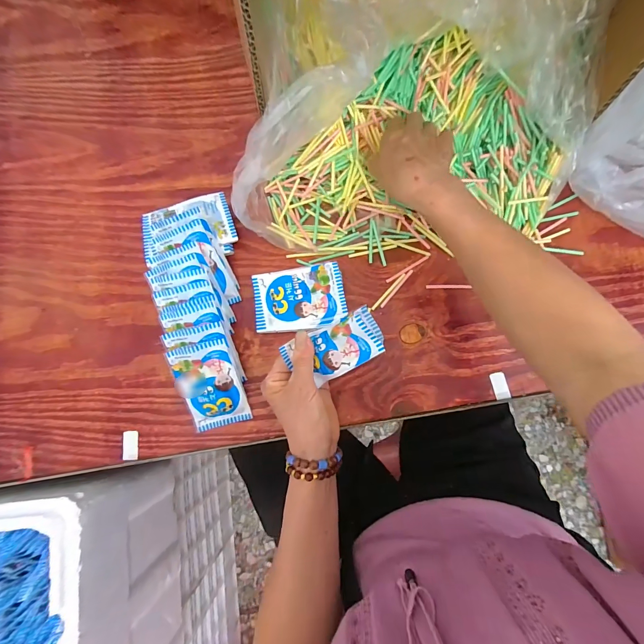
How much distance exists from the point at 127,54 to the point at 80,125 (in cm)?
12.9

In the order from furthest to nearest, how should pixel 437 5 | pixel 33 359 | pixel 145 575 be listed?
1. pixel 145 575
2. pixel 33 359
3. pixel 437 5

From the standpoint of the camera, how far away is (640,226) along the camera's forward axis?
0.39 meters

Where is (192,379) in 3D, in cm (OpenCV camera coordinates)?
(-14.5, 6.4, 36.7)

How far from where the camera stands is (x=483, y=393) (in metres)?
0.39

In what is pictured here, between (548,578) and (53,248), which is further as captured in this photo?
(53,248)

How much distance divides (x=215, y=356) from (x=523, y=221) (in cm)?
40.8

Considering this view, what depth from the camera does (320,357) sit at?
0.33 m

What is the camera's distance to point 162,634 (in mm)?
467

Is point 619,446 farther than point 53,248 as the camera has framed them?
No

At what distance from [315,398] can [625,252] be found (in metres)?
0.43

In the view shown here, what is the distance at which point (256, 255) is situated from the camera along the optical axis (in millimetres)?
422

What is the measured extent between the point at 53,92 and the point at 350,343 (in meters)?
0.55

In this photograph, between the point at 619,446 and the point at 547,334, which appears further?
the point at 547,334

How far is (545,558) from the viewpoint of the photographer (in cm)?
24.9

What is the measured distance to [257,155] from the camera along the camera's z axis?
1.085ft

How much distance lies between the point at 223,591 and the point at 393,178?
0.99 metres

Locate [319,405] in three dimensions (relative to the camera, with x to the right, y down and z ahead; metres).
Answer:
(-0.003, 0.082, 0.323)

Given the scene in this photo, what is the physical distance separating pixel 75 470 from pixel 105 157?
0.40 meters

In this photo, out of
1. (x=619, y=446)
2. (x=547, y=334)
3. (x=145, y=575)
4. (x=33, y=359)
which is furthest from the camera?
(x=145, y=575)

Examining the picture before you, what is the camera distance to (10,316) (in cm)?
41.4

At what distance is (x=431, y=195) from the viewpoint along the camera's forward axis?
12.49 inches

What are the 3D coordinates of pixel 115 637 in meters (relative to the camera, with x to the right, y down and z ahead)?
(-0.238, 0.362, 0.379)
